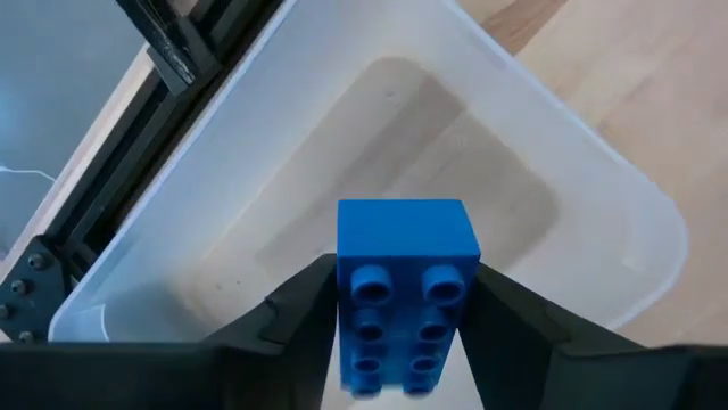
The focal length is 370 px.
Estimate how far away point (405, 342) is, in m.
0.101
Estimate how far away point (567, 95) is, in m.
0.151
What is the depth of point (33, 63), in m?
0.203
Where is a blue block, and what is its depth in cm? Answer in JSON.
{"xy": [405, 285], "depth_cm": 8.7}
